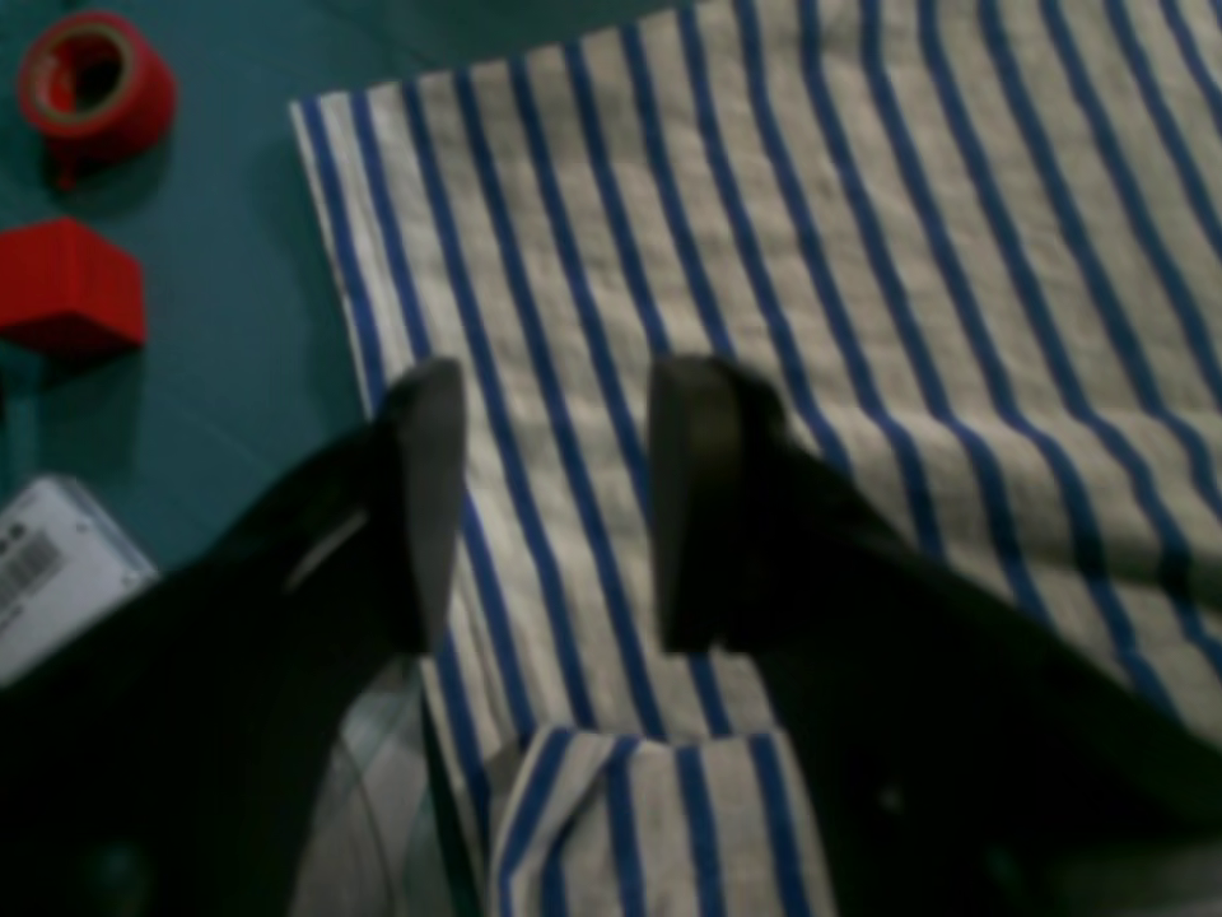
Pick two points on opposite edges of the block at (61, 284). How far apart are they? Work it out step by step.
True span: about 4.5 cm
Opposite edges: (61, 218), (61, 358)
Apparent span = 358 - 218 = 140 px
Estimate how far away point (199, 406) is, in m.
0.223
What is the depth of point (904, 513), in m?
0.191
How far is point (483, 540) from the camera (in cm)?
20.0
